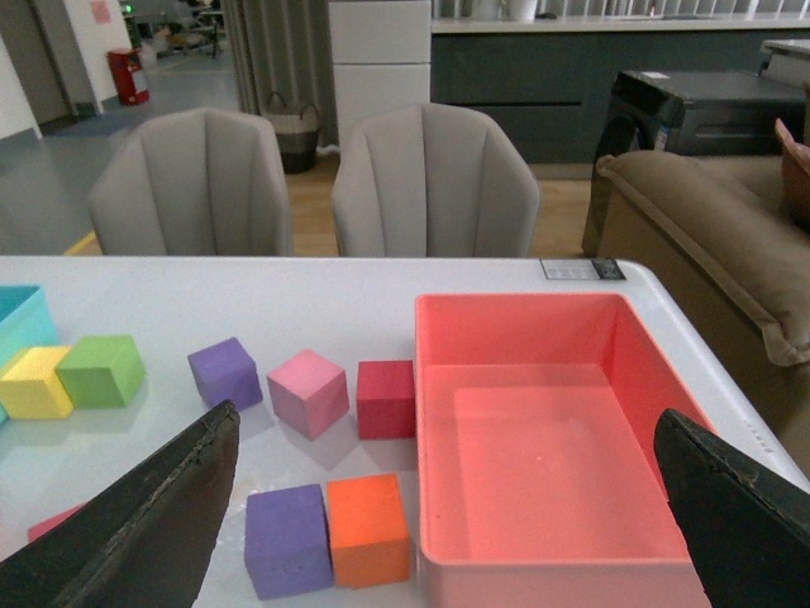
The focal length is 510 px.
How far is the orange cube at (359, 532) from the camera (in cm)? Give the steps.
Actual span ≈ 5.7 cm
Endpoints: (331, 536), (405, 526)
Span in the image = √((405 − 331)² + (536 − 526)²) = 75 px
Distance = focal length × actual span / span in the image = 510 × 5.7 / 75 = 38.8 cm
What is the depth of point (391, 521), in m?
0.395
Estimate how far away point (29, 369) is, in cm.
55.8
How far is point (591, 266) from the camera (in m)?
0.879
